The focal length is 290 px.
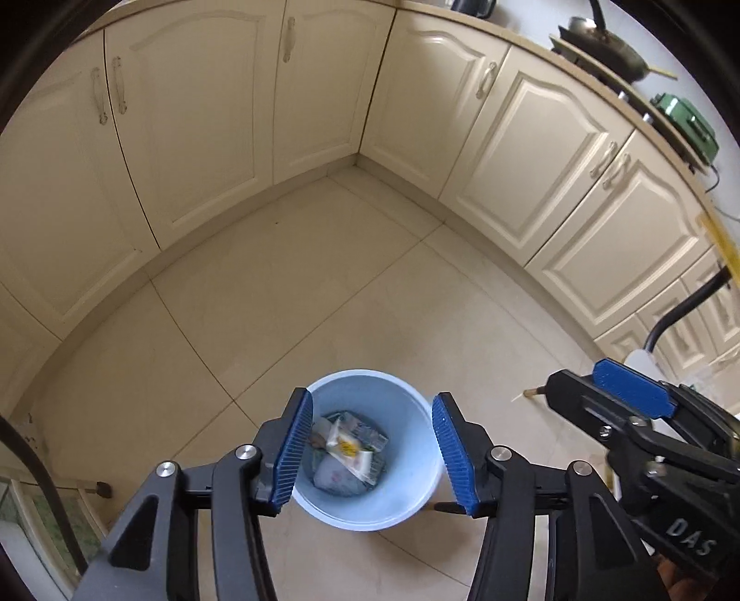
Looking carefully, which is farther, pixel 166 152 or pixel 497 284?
pixel 497 284

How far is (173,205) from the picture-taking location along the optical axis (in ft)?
2.01

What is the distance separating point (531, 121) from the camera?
0.61m

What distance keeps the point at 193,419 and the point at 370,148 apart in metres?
1.17

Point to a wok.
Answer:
(606, 41)

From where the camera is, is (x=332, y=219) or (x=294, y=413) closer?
(x=294, y=413)

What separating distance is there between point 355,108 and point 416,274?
2.183ft

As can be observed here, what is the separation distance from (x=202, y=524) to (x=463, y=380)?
2.456ft

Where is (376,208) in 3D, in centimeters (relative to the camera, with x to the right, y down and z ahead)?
(2.3, -42.3, 102.3)

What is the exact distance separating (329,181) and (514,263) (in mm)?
771

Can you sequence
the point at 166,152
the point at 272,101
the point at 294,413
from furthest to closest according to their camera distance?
the point at 272,101 → the point at 166,152 → the point at 294,413

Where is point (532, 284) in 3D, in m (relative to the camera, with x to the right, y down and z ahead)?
(0.608, -0.146, 0.970)

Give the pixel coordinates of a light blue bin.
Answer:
(366, 520)

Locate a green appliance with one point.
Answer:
(690, 125)

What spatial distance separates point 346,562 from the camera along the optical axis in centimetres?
48.2

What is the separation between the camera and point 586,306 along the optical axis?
2.767 feet

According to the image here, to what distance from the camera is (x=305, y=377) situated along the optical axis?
0.68 m

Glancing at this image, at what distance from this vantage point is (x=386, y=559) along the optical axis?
1.649 ft

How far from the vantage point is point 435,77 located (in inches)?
27.36

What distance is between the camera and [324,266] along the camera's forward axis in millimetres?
845
